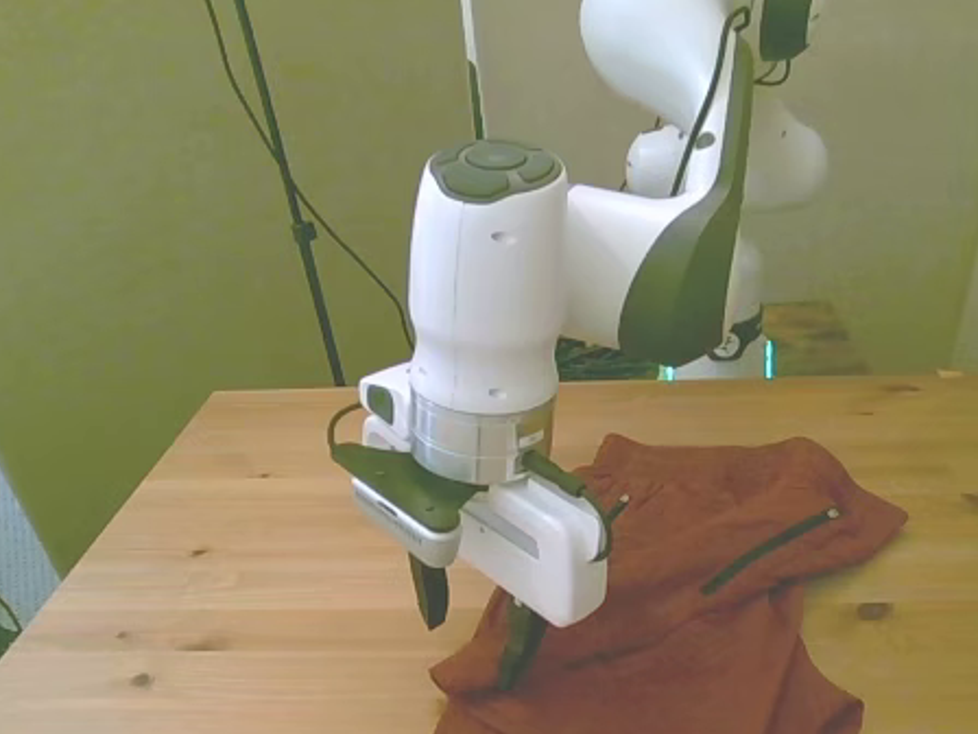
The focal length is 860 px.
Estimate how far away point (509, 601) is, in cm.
54.9
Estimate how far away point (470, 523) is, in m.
0.538
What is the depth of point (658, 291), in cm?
49.2
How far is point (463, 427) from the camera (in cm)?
47.8
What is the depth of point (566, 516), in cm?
48.6
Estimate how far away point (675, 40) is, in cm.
58.0
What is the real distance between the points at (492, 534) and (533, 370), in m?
0.111
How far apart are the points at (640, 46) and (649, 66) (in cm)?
1.4
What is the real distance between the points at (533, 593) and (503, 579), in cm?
2.8
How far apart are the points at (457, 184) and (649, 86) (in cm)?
25.3
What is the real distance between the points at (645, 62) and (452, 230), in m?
0.259
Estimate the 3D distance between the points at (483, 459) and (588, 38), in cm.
34.1
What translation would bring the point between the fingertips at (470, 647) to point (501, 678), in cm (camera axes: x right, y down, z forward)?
2.6, 1.2, -3.8
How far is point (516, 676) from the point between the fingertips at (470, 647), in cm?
4.9
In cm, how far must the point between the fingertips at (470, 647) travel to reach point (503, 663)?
5.4
